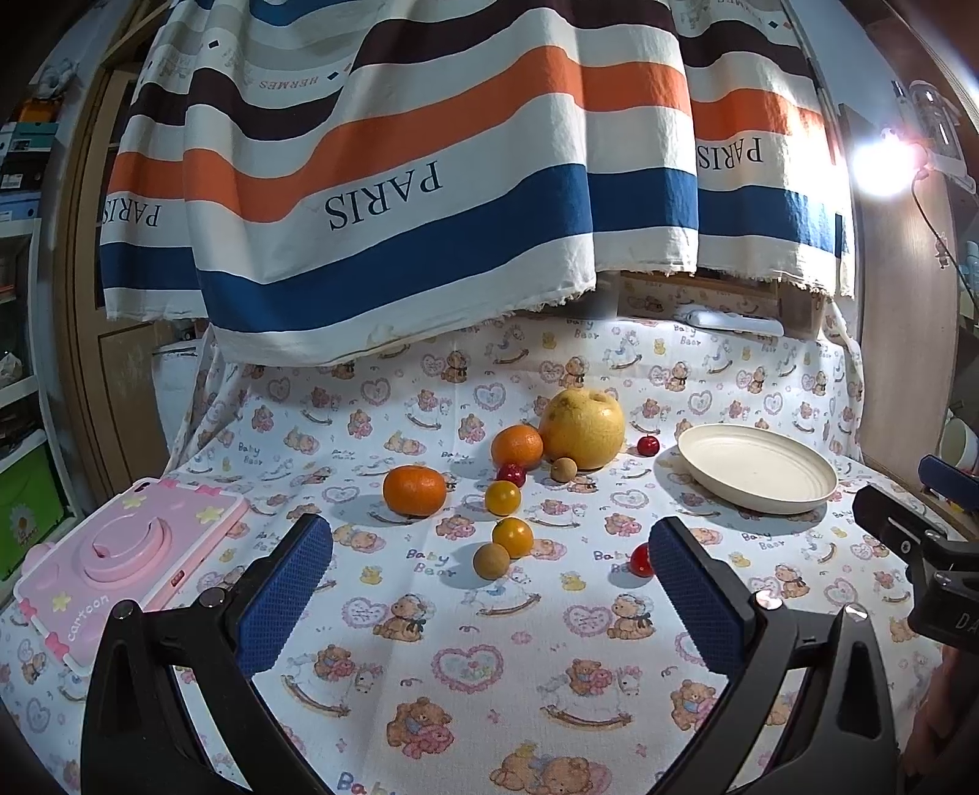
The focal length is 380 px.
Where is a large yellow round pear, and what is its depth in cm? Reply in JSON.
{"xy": [583, 430], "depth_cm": 34.3}
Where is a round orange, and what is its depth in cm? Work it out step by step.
Pixel: (517, 447)
Endpoints: (492, 443), (543, 449)
Apparent size = √((543 - 492)² + (449 - 443)²) = 51 px
Physical size ≈ 4.9 cm
Depth = focal length × physical size / apparent size = 380 × 4.9 / 51 = 36.5 cm
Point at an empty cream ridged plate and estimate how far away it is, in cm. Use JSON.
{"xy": [757, 468], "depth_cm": 33.3}
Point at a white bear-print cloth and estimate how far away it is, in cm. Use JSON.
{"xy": [490, 661], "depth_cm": 16.3}
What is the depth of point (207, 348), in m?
0.389
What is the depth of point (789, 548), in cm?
21.4
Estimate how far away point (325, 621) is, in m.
0.180
